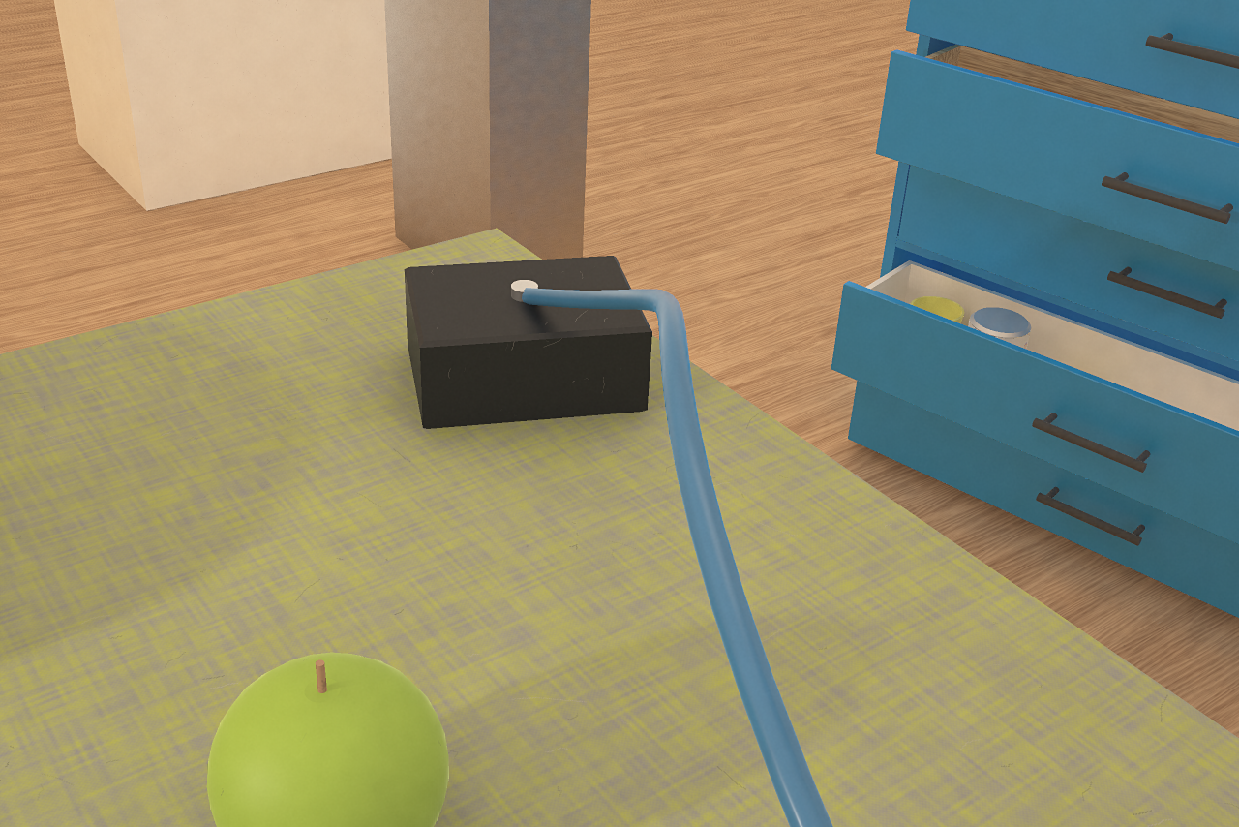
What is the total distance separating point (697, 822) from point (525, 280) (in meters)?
0.283

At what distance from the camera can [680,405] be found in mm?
333

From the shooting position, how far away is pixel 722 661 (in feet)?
1.623

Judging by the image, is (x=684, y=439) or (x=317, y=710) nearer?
(x=684, y=439)

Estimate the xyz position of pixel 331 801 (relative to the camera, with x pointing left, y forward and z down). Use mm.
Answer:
(77, 369, 103)

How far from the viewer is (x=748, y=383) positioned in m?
2.067

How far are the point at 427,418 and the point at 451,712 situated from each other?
6.87 inches

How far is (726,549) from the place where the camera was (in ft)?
0.975

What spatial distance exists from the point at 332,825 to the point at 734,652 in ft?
0.481

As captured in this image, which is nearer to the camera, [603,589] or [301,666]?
[301,666]

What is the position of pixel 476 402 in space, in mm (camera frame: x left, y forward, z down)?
(63, 610, -5)

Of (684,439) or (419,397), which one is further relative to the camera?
(419,397)

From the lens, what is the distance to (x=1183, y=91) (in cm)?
142.0

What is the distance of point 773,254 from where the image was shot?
2.449 meters

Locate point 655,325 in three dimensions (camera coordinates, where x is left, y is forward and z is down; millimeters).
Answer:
(-58, 2207, -140)

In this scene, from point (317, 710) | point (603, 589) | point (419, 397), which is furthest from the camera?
point (419, 397)

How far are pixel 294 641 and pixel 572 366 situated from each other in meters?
0.182

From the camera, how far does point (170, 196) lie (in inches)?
98.08

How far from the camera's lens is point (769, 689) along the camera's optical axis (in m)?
0.275

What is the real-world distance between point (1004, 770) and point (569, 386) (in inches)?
10.01

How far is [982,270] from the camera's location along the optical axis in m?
1.748

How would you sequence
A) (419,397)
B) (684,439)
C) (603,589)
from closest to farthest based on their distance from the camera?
(684,439), (603,589), (419,397)

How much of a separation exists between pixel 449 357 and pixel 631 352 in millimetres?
81
